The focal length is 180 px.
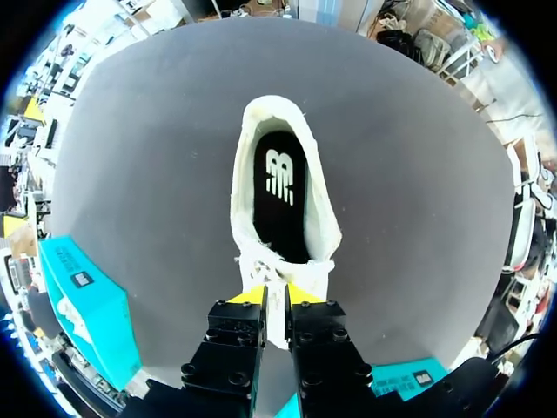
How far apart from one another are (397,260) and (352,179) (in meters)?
0.14

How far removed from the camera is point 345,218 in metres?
0.23

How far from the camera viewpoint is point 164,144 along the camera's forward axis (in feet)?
0.81

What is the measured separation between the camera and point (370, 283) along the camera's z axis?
0.774ft

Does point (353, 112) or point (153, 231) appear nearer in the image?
point (353, 112)

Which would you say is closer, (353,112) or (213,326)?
(213,326)

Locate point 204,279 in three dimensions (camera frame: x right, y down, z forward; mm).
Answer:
(-111, 101, 252)

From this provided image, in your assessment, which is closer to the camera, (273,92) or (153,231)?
(273,92)

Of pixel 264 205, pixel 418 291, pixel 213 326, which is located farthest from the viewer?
pixel 418 291

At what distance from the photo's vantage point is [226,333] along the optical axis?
0.223 ft

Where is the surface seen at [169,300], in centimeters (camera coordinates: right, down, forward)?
(-19.1, 15.4, 26.0)

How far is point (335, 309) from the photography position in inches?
3.20

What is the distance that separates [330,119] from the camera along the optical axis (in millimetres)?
229

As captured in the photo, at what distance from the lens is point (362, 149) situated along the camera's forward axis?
0.23m

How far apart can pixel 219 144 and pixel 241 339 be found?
0.24m

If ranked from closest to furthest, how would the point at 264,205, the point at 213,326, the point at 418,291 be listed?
the point at 213,326 < the point at 264,205 < the point at 418,291

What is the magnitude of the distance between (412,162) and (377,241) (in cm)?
13.9

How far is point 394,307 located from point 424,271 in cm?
8.1

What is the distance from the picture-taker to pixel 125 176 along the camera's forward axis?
0.838ft

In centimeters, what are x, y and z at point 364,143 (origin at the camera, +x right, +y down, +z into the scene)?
(12.3, -9.9, 22.7)

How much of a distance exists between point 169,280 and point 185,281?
36mm

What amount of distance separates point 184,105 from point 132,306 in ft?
1.36

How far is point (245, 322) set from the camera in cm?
7.2
